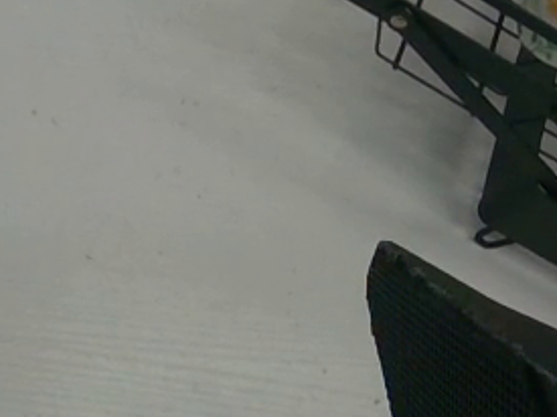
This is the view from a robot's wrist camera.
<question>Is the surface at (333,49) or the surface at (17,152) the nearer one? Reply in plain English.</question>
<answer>Should be the surface at (17,152).</answer>
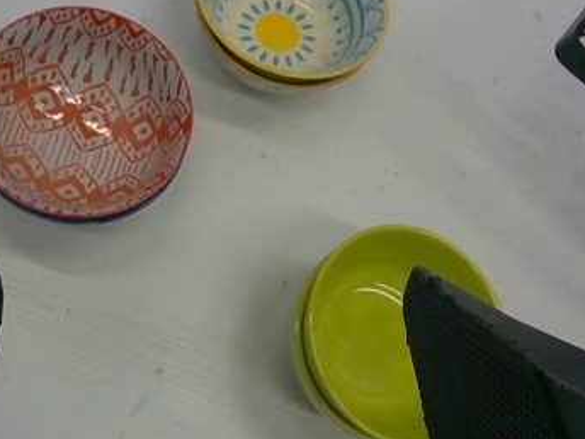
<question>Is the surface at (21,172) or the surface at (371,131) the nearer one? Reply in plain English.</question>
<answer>Should be the surface at (21,172).</answer>
